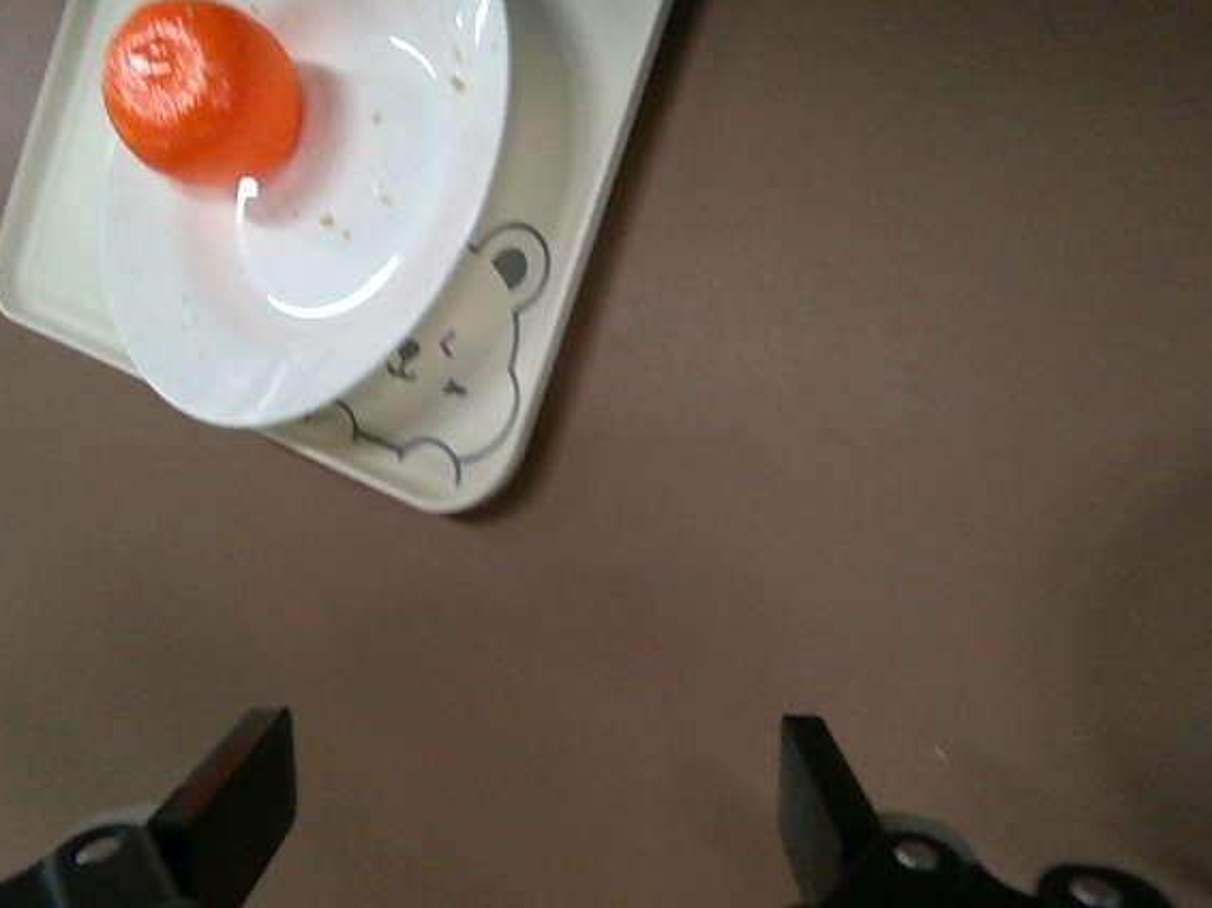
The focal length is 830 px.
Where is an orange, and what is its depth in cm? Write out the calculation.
Location: (202, 91)
Opposite edges: (184, 182), (220, 4)
Span in pixels = √((220 - 184)² + (182 - 4)²) = 182 px
Actual span ≈ 7.1 cm
Distance from the camera = focal length · actual span / span in pixels = 830 · 7.1 / 182 = 32.4 cm
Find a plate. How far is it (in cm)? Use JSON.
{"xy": [369, 236], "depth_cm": 33.7}
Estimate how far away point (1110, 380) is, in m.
0.22
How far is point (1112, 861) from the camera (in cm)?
20.7
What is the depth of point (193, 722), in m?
0.37
